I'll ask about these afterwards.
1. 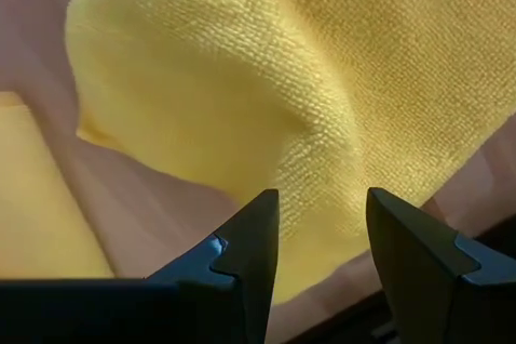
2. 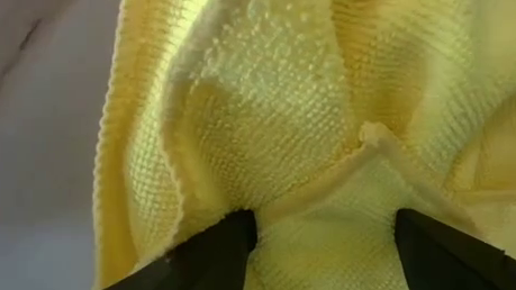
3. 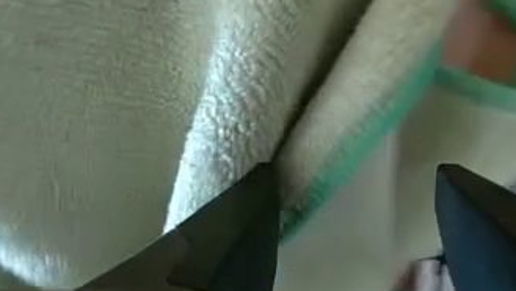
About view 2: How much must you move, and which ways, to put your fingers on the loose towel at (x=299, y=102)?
0.8 cm left, 3.9 cm up, 1.0 cm back

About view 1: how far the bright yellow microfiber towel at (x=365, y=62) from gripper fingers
4.6 cm

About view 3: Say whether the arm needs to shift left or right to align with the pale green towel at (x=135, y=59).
left

